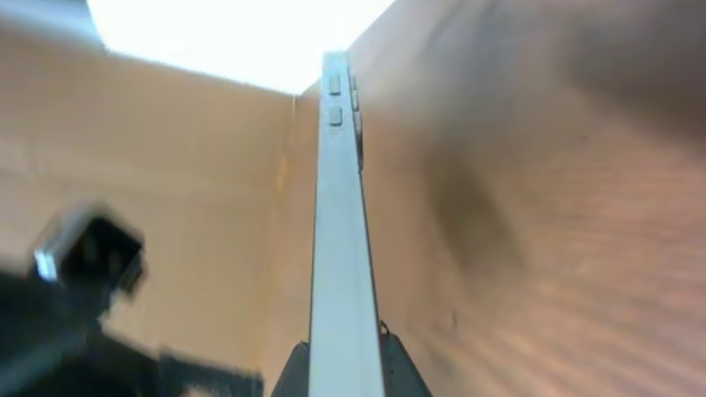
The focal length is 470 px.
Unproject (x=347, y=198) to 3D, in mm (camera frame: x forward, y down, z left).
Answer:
(113, 0, 2)

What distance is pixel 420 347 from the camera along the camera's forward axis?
1.118 ft

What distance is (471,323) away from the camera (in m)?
0.29

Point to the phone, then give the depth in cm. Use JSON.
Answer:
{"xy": [337, 225], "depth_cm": 10.6}

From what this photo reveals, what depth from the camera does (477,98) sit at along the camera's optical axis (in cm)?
32.8

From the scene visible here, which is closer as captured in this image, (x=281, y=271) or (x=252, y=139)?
(x=281, y=271)

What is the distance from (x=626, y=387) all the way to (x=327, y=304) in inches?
6.48

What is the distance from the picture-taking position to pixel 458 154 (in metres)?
0.34

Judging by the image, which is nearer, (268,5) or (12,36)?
(268,5)

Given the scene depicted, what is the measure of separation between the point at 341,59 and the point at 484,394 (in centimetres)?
20.6

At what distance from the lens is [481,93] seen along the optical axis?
0.32 meters

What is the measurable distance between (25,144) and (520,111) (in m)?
0.76

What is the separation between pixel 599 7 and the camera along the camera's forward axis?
0.794 ft

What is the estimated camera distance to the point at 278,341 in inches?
27.91

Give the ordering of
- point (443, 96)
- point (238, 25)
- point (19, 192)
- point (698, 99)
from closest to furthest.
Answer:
1. point (698, 99)
2. point (443, 96)
3. point (238, 25)
4. point (19, 192)

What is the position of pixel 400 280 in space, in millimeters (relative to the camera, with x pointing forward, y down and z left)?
(387, 68, -39)

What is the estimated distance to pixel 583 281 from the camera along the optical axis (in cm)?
22.1

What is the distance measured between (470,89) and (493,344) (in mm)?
176
